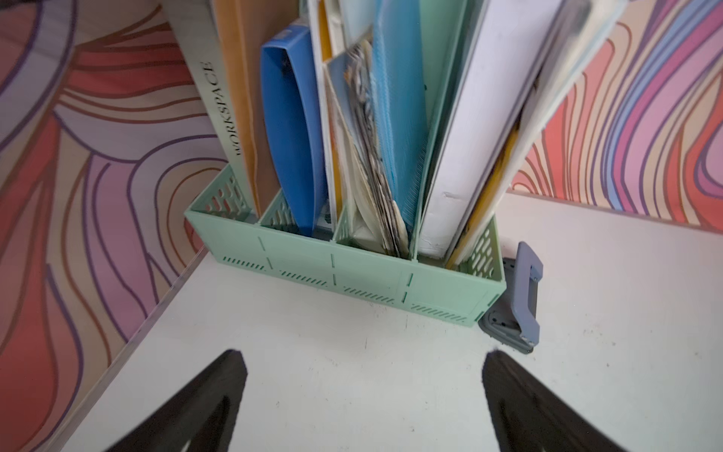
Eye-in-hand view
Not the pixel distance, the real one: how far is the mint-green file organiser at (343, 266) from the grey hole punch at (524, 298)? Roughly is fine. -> about 19 centimetres
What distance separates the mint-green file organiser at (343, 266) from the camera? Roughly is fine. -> about 26 centimetres
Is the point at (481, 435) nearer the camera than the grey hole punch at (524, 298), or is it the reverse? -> the point at (481, 435)
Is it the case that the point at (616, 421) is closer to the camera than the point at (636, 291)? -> yes
